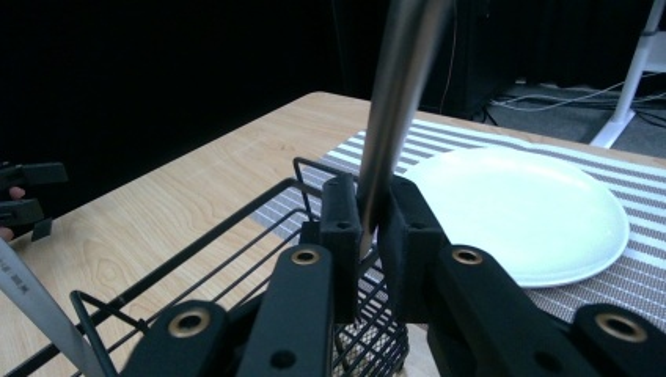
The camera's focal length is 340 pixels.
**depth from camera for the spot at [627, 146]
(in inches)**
52.2 in.

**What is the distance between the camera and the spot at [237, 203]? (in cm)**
42.4 cm.

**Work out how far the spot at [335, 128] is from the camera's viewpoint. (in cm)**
55.6 cm.

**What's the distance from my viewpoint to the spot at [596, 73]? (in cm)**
171.4 cm.

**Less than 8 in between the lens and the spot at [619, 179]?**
No.

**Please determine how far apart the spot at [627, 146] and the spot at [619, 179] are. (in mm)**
1315 mm.

